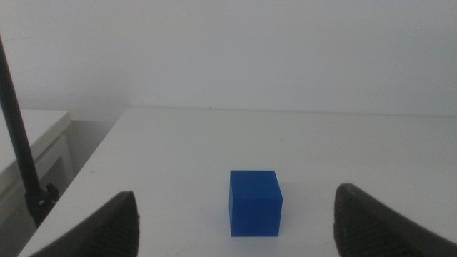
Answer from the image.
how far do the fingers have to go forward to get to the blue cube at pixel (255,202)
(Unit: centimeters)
16.9 centimeters.
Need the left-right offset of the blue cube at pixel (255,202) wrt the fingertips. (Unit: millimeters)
Roughly 23 millimeters to the right.
